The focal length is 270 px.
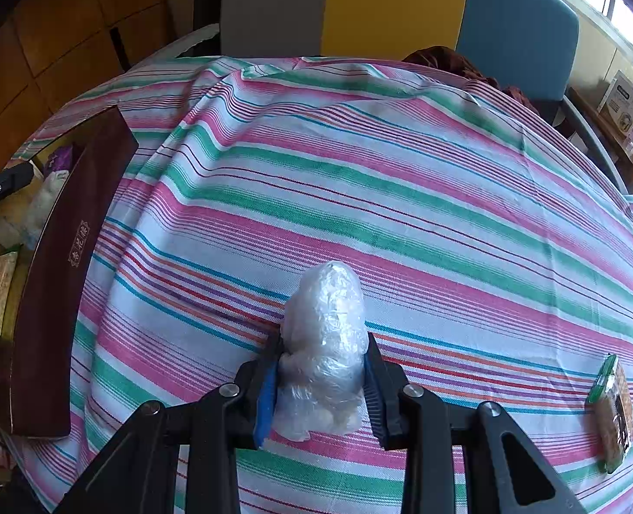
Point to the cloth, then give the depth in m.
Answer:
(456,209), 0.171 m

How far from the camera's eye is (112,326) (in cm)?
11.7

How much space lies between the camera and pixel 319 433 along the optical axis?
0.10 metres

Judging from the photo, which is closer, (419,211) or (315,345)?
(315,345)

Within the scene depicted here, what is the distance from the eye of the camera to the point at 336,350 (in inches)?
3.64

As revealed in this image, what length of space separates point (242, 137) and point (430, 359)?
21.4 centimetres

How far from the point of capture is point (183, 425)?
0.06 metres

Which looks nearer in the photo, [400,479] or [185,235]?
[400,479]

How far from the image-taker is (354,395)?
92 millimetres

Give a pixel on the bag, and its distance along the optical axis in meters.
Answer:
[324, 347], 0.093 meters

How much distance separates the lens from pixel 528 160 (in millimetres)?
208

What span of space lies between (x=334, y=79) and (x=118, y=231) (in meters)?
0.25

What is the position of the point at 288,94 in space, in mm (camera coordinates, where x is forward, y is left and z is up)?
(239, 29, 169)

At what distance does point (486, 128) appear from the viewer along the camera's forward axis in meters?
0.21

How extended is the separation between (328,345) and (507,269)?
142mm

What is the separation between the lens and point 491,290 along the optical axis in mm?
142

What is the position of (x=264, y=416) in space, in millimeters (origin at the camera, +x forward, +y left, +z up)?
(72, 17, -50)

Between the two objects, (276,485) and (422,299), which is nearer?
(276,485)

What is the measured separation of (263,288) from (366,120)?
6.79 inches
